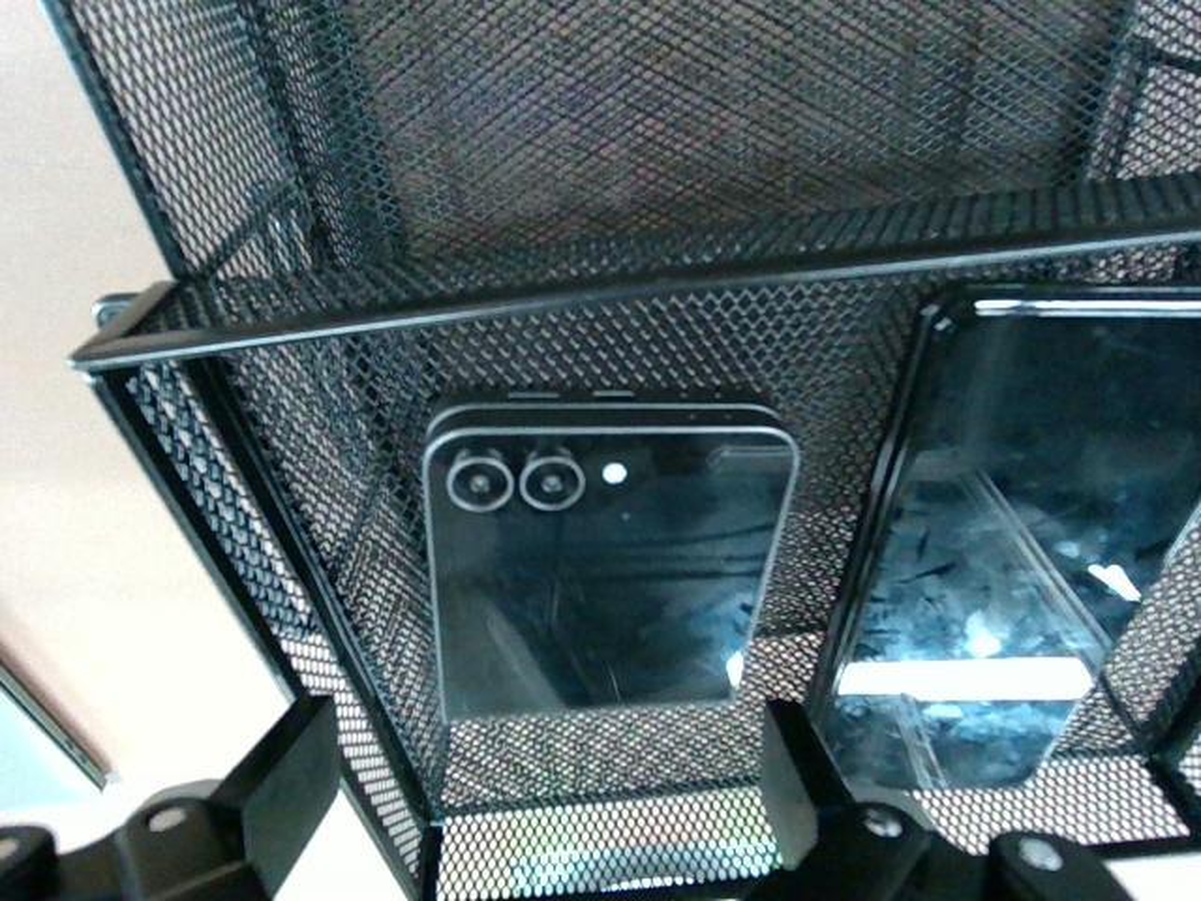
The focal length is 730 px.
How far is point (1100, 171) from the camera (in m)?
0.239
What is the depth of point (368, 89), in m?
0.222
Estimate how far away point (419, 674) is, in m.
0.232
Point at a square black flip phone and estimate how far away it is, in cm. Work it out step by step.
Position in the image: (607, 530)
Opposite edges: (431, 564), (777, 540)
Span in pixels = √((777 − 431)² + (564 − 540)²) = 347 px
Actual span ≈ 7.2 cm
Depth = focal length × actual span / span in pixels = 730 × 7.2 / 347 = 15.1 cm
